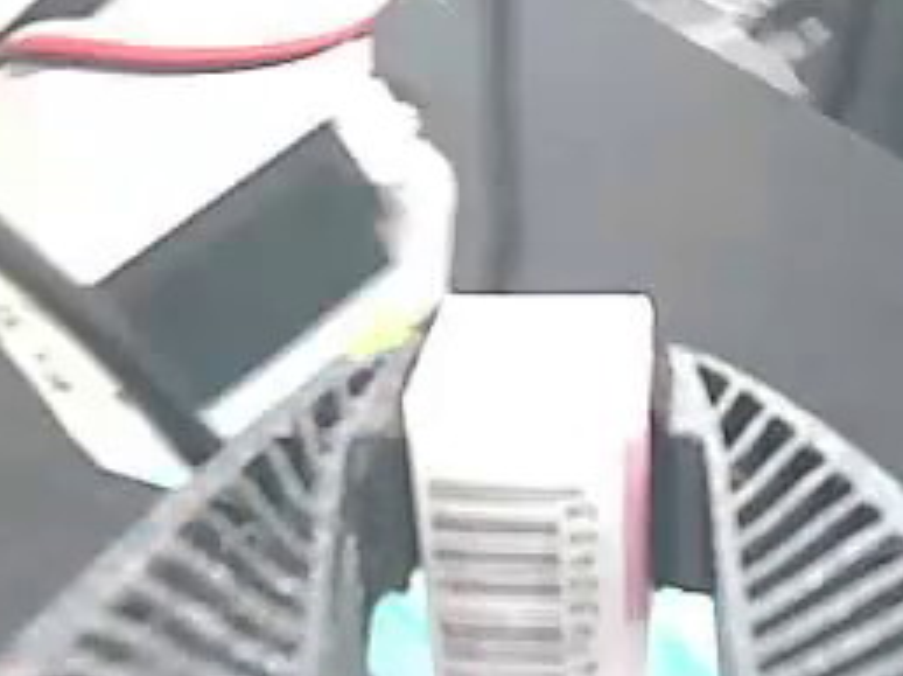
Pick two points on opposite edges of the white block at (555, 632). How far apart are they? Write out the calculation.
Real size ≈ 1.7 cm
Endpoints: (432, 632), (645, 632)
Apparent size = 645 - 432 = 213 px
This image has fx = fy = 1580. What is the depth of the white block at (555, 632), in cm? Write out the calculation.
Distance from the camera = focal length × real size / apparent size = 1580 × 1.7 / 213 = 12.6 cm
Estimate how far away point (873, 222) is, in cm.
53.9
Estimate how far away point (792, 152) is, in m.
0.571
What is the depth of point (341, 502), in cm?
10.6
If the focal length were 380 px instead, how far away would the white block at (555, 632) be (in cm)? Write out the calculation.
Distance from the camera = focal length × real size / apparent size = 380 × 1.7 / 213 = 3.0 cm
